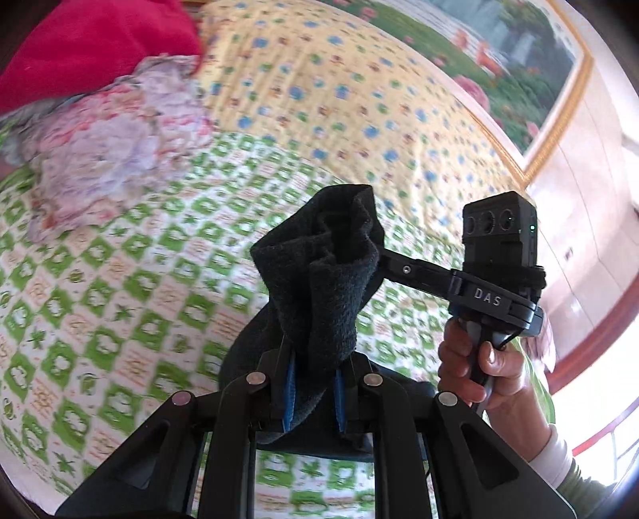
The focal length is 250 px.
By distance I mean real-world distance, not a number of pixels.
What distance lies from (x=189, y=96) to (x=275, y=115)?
211 mm

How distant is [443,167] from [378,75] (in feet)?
1.012

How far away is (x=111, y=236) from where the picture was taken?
0.247 meters

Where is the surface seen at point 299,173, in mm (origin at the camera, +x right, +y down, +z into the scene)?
(-37, -228, 553)

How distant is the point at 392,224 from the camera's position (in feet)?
2.039

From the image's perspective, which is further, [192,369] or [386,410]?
[192,369]

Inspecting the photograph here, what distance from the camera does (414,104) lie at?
0.479 m

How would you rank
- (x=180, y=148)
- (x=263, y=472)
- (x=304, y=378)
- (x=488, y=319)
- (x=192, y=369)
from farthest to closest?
(x=180, y=148) → (x=192, y=369) → (x=263, y=472) → (x=488, y=319) → (x=304, y=378)

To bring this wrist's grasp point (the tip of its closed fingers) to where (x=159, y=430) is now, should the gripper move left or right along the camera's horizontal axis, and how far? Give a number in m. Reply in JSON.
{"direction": "left", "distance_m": 0.045}

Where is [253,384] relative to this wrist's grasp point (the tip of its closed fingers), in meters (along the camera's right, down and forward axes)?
(-0.020, 0.003, -0.057)

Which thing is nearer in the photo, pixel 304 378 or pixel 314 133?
pixel 304 378

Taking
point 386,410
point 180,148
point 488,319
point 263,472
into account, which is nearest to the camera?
point 386,410

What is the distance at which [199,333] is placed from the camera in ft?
0.801

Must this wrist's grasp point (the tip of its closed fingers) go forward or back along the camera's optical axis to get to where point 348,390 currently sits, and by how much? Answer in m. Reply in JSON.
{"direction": "back", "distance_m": 0.055}

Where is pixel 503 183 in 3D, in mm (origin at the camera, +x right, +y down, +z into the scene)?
(736, -336, 719)

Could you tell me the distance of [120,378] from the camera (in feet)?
0.531

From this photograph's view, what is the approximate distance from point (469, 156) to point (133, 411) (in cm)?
91.6

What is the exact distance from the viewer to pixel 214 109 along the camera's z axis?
18.35 inches

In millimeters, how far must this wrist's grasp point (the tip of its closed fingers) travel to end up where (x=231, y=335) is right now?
169

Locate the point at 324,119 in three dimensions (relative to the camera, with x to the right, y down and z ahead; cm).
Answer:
(2.1, -35.8, 51.4)

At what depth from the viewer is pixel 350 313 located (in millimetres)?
89

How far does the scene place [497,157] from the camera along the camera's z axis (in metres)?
0.674

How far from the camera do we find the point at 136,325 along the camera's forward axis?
20.7 cm

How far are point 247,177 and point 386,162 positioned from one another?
1.142 ft

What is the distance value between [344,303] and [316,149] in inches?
22.68

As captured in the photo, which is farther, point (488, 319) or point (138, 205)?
point (138, 205)

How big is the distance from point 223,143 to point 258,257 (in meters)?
0.515
